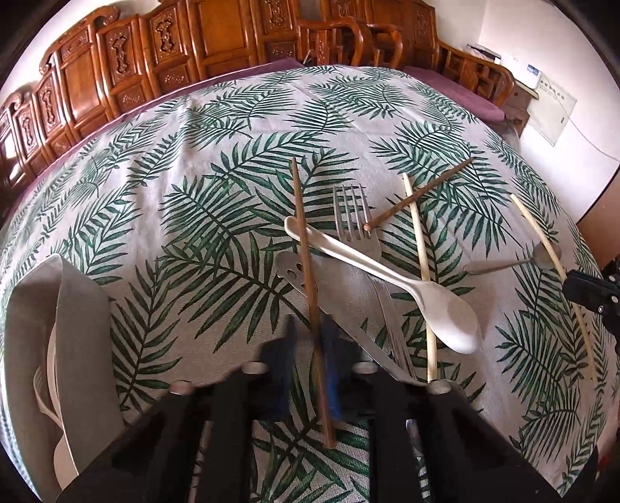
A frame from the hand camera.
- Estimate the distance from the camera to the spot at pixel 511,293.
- 13.6 cm
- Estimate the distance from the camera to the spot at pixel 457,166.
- 20.0 cm
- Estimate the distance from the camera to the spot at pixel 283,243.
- 15.7 cm
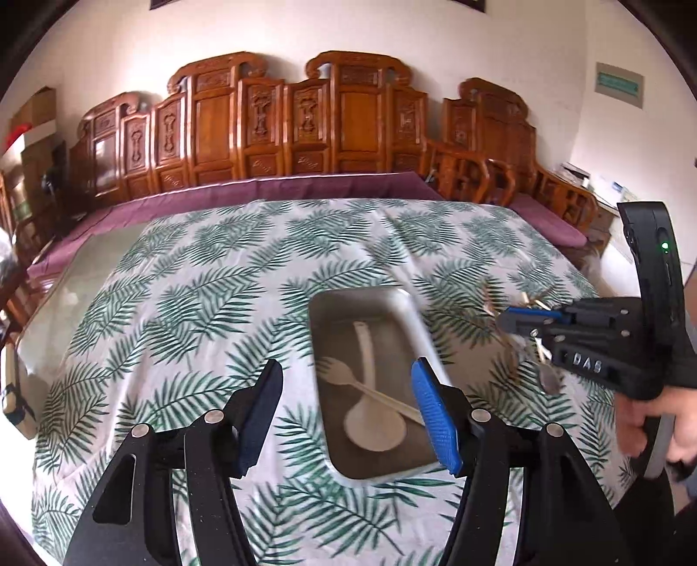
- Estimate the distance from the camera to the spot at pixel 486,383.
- 28.4 cm
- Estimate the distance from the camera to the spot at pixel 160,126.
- 88.9 cm
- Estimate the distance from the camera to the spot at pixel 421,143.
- 115.4 cm
